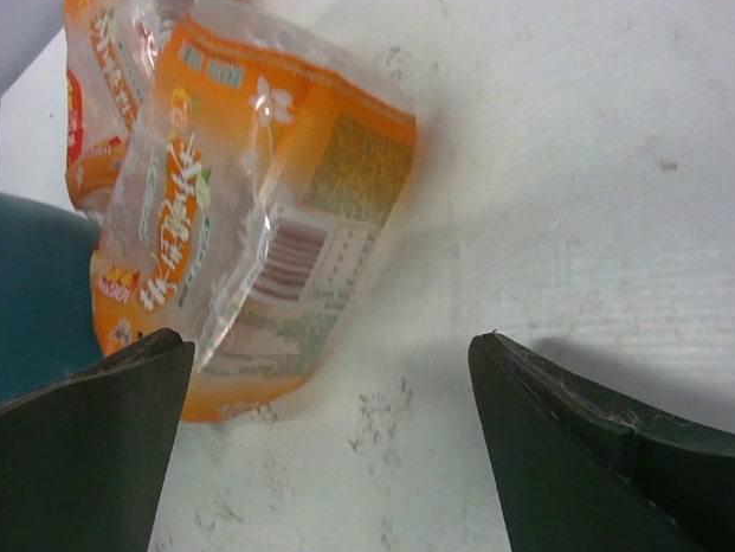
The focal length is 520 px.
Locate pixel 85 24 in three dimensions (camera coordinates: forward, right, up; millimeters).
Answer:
(275, -156, 140)

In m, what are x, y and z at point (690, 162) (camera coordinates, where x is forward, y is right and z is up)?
(0.140, 0.086, 0.030)

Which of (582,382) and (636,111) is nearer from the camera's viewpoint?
(582,382)

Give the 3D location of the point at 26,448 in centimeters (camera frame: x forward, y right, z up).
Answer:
(6.8, -4.7, -2.4)

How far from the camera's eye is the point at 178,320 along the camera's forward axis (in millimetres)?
181

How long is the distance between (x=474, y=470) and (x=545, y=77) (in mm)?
130

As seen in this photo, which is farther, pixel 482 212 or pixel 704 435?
pixel 482 212

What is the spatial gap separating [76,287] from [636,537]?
263mm

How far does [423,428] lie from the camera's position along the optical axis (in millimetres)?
184

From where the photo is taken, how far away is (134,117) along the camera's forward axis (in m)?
0.273

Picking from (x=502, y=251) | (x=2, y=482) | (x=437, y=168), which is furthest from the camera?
(x=437, y=168)

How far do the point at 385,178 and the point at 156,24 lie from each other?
0.523 feet

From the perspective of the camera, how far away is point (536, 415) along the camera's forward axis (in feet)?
0.341

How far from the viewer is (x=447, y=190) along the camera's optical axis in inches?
7.39

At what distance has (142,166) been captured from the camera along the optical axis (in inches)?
7.60

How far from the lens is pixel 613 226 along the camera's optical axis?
151mm

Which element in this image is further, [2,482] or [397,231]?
[397,231]

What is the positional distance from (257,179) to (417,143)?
71mm

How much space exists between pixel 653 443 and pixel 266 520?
7.90 inches

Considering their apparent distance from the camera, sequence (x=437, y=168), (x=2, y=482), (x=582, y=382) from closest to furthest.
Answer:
(x=2, y=482), (x=582, y=382), (x=437, y=168)

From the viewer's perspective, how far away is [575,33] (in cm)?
16.4

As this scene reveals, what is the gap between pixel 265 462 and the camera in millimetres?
235

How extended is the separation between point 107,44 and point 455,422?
0.259 meters
